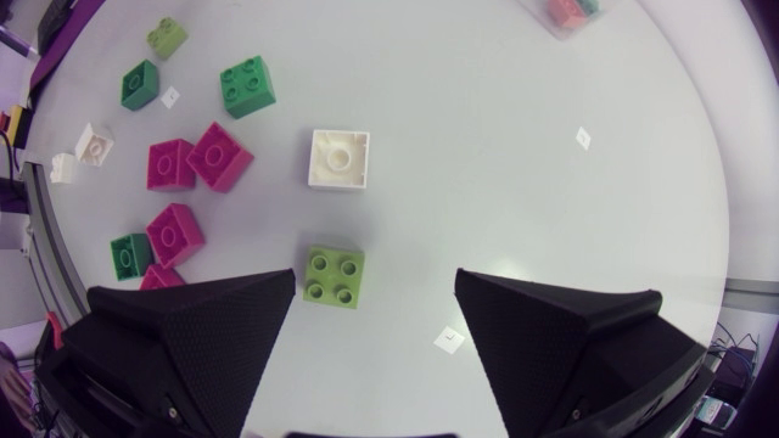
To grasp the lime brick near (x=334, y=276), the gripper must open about 3.0 centimeters.
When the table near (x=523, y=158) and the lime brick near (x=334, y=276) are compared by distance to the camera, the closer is the lime brick.
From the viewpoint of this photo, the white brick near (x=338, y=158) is 15.1 centimeters away.
